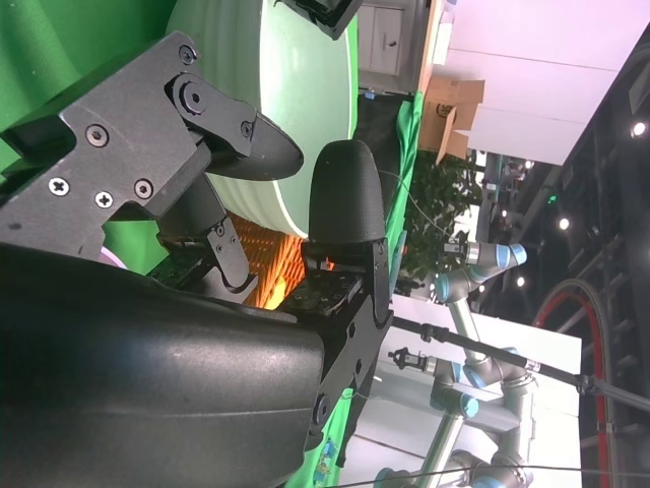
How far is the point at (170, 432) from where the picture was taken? about 2.8 inches
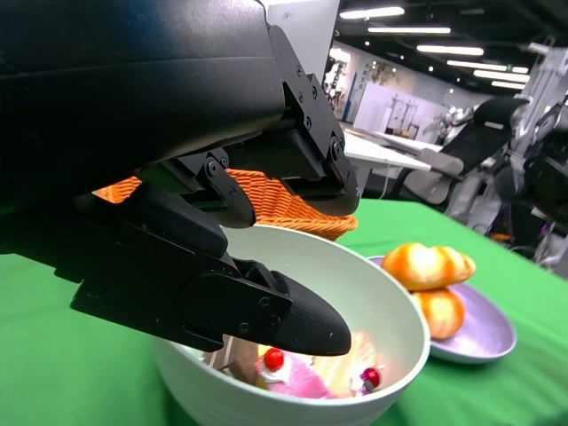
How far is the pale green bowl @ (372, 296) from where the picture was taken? about 12.4 inches
